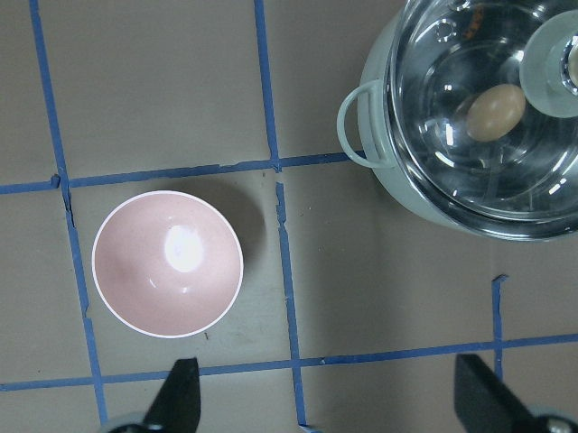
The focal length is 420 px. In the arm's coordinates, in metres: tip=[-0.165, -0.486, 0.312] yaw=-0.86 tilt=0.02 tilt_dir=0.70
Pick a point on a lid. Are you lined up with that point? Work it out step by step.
Lid: at (482, 94)
Where the gripper would land: (304, 242)
Error right in the picture: about 0.171 m
Error up in the picture: about 0.150 m
Picture right, in the arm's axes = (cos(yaw), sin(yaw)) = (cos(-0.86), sin(-0.86)) = (0.652, -0.758)
Picture up, in the arm's axes = (-sin(yaw), cos(yaw)) = (0.758, 0.652)
Move = error right * picture right + error up * picture up = 0.171 * (0.652, -0.758) + 0.150 * (0.758, 0.652) = (0.225, -0.032) m
Target = tip + move = (-0.165, -0.486) + (0.225, -0.032) = (0.060, -0.518) m
Length of the move = sqrt(0.225^2 + (-0.032)^2) = 0.227 m
Lined up (within 0.02 m)? 0.227 >= 0.02, so no
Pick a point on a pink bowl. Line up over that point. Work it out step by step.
Pink bowl: at (167, 256)
Where the gripper would land: (304, 242)
Error right in the picture: about -0.154 m
Error up in the picture: about -0.011 m
Picture right, in the arm's axes = (cos(yaw), sin(yaw)) = (cos(-0.86), sin(-0.86)) = (0.652, -0.758)
Picture up, in the arm's axes = (-sin(yaw), cos(yaw)) = (0.758, 0.652)
Move = error right * picture right + error up * picture up = -0.154 * (0.652, -0.758) + (-0.011) * (0.758, 0.652) = (-0.109, 0.110) m
Target = tip + move = (-0.165, -0.486) + (-0.109, 0.110) = (-0.274, -0.376) m
Length of the move = sqrt((-0.109)^2 + 0.110^2) = 0.155 m
Lined up already (within 0.02 m)? 0.155 >= 0.02, so no
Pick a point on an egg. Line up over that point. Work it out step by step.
Egg: at (497, 110)
Where the gripper would land: (304, 242)
Error right in the picture: about 0.177 m
Error up in the picture: about 0.132 m
Picture right, in the arm's axes = (cos(yaw), sin(yaw)) = (cos(-0.86), sin(-0.86)) = (0.652, -0.758)
Picture up, in the arm's axes = (-sin(yaw), cos(yaw)) = (0.758, 0.652)
Move = error right * picture right + error up * picture up = 0.177 * (0.652, -0.758) + 0.132 * (0.758, 0.652) = (0.215, -0.048) m
Target = tip + move = (-0.165, -0.486) + (0.215, -0.048) = (0.050, -0.534) m
Length of the move = sqrt(0.215^2 + (-0.048)^2) = 0.220 m
Lined up already (within 0.02 m)? 0.220 >= 0.02, so no
